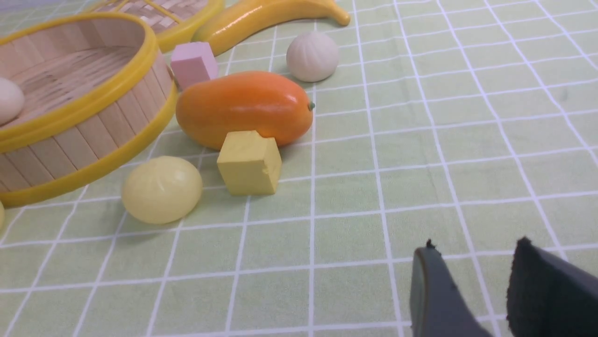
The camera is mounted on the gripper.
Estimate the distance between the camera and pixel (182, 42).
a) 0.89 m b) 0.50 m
b) 0.50 m
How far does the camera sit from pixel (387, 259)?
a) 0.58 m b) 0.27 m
b) 0.27 m
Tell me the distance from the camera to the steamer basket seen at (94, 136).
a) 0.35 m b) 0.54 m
a) 0.35 m
